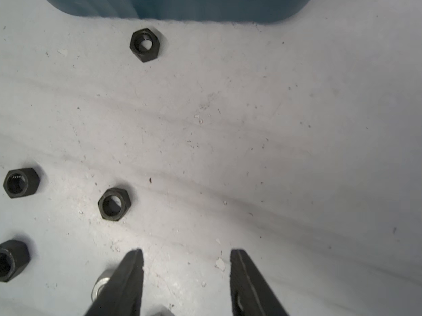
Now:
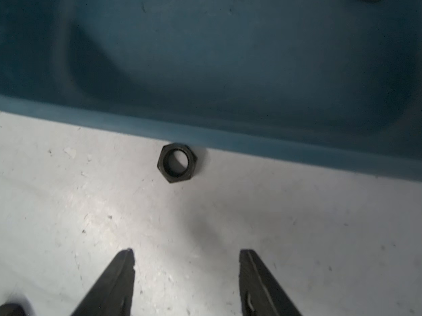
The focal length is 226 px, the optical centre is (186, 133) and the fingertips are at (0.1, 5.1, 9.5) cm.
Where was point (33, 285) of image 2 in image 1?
[42, 153]
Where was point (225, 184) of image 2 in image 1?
[181, 60]
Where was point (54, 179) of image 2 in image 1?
[52, 73]
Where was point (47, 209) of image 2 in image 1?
[49, 96]
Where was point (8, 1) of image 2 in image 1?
out of view
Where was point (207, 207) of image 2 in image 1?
[169, 78]
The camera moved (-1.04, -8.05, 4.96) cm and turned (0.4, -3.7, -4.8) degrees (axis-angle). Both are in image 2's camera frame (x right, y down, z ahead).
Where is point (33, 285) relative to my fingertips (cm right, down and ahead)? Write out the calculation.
In image 1: (42, 153)
Lens distortion: small
Without the rotation = (42, 153) rotated by (-0.4, 3.7, 4.8) degrees = (60, 143)
Disparity in y = 143 − 285 = -142 px
Pixels from centre = 143 − 133 = 10 px
Depth = (focal length × move down − pixels from centre × move ahead) / disparity = (226 × (-8.05) − 10 × 4.96) / (-142) = (-1819.3 − 49.6) / (-142) = -1868.9 / (-142) = 13.2 cm
Right of the camera ≈ -8.9 cm
Down from the camera ≈ 8.3 cm
Offset = (right, down, depth) − fingertips = (-8.9, 8.3, 13.2) − (0.1, 5.1, 9.5) = (-9.0, 3.2, 3.7) cm
Would the fingertips close on that exact spot? no
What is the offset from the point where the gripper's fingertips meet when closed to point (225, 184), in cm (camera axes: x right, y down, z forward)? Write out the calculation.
In image 1: (181, 60)
Lens distortion: small, but non-square pixels can throw off triangulation
Depth by eye ≈ 13.2 cm
Right of the camera ≈ 2.3 cm
Down from the camera ≈ 2.7 cm
Offset = (right, down, depth) − fingertips = (2.3, 2.7, 13.2) − (0.1, 5.1, 9.5) = (2.2, -2.4, 3.7) cm
Would the fingertips close on that exact spot? no
